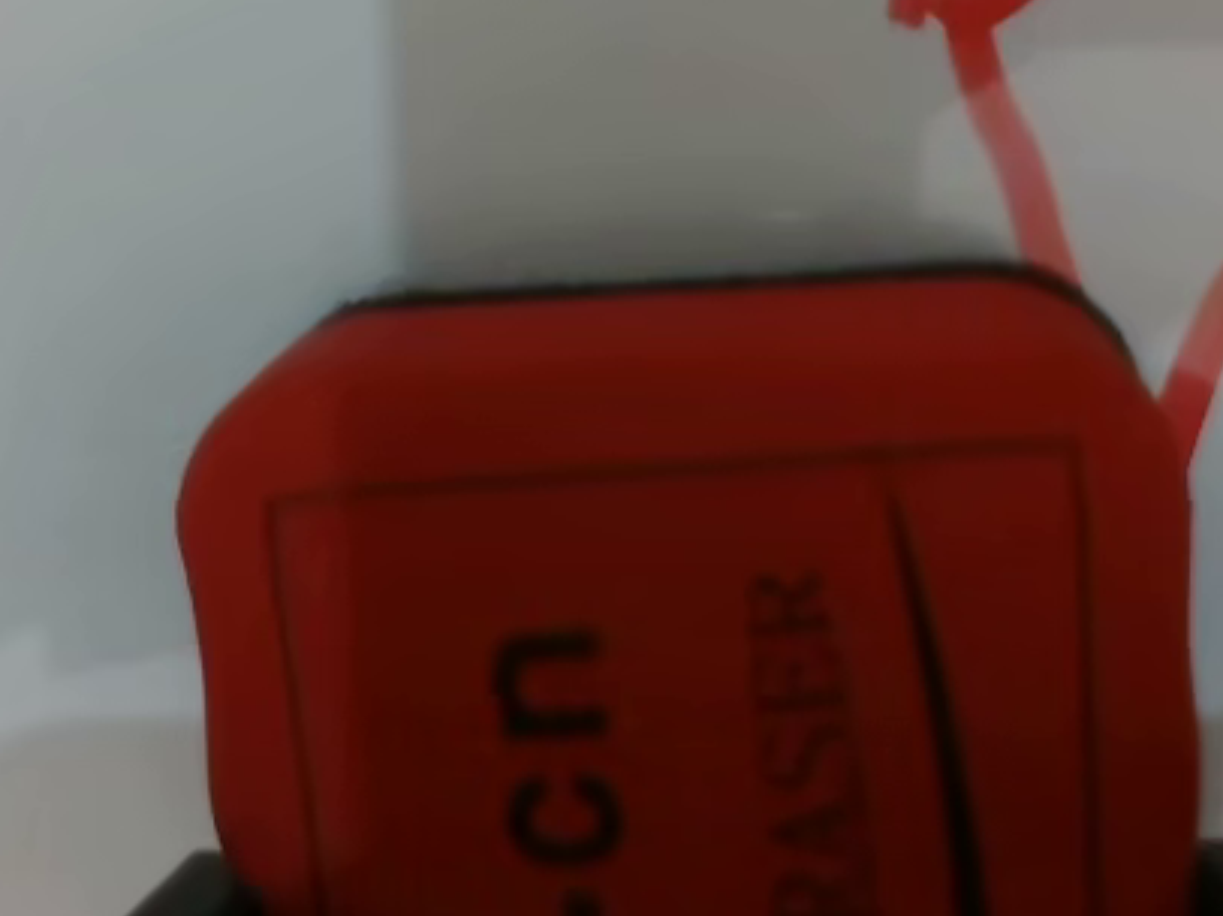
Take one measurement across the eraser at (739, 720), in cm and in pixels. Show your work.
Actual span ≈ 5.4 cm
Edges: (209, 720), (1197, 720)
Span in pixels = 1197 − 209 = 988 px
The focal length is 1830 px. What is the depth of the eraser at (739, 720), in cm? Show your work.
Distance from the camera = focal length × actual span ÷ span in pixels = 1830 × 5.4 ÷ 988 = 10.0 cm
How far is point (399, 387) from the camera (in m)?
0.099
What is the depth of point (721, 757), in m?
0.100
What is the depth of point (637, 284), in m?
0.110
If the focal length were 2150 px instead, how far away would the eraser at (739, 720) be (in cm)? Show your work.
Distance from the camera = focal length × actual span ÷ span in pixels = 2150 × 5.4 ÷ 988 = 11.8 cm
